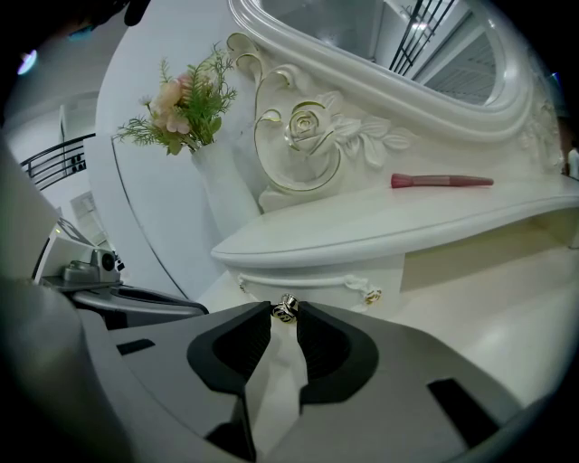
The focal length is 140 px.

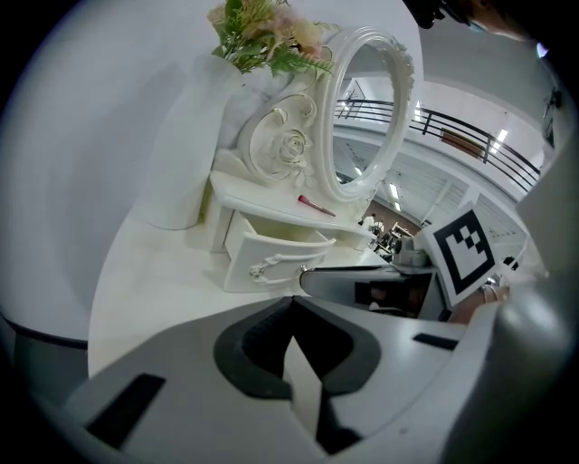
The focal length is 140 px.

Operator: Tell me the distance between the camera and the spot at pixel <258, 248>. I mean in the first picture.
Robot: Maybe 108 mm.
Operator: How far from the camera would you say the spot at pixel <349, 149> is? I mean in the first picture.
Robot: 148 mm.
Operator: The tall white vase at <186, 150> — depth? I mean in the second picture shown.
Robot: It's 133 mm away.
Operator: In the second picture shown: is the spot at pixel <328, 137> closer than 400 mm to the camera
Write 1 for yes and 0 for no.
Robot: 1
